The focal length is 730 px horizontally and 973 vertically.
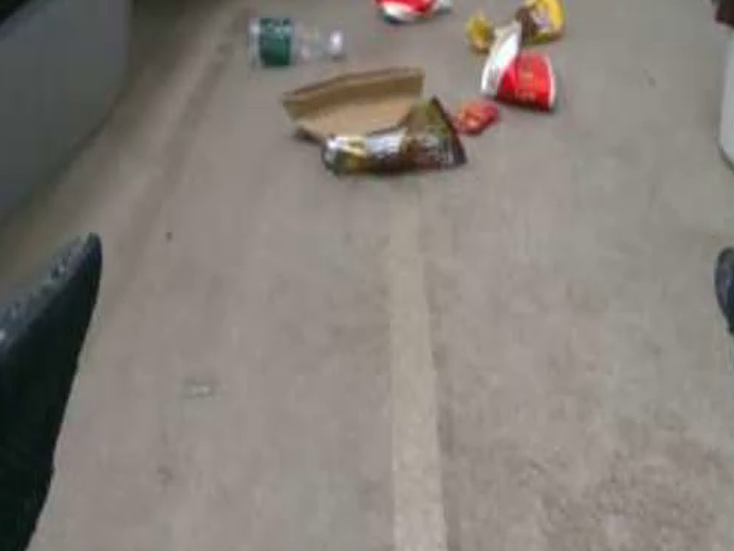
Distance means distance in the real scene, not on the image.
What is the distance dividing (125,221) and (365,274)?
0.34 metres

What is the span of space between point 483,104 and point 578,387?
50.5cm

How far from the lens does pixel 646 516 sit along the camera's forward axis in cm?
56.3

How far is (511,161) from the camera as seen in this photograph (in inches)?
39.09

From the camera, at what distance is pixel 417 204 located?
0.92 metres

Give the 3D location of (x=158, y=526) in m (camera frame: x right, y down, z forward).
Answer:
(-0.165, 0.148, 0.569)

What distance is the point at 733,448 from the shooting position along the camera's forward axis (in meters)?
0.61

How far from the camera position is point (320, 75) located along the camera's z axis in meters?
1.27

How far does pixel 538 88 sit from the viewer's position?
1098 mm

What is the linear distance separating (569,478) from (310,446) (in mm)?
212

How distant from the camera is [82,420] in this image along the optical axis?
0.66 metres

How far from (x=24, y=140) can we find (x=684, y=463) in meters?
0.84

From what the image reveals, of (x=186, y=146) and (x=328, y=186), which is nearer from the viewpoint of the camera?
(x=328, y=186)

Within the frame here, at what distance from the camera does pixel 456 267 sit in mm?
815

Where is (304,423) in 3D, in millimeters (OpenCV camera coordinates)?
(-56, 98, 647)

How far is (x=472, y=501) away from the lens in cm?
58.1

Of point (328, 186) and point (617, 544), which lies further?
point (328, 186)

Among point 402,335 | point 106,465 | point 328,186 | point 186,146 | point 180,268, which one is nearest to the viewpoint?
point 106,465

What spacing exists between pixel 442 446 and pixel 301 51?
830mm

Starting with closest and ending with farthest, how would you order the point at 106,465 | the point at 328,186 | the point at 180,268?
the point at 106,465, the point at 180,268, the point at 328,186

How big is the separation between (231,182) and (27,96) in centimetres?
29.3

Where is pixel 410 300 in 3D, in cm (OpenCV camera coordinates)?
(4.4, 1.9, 77.6)
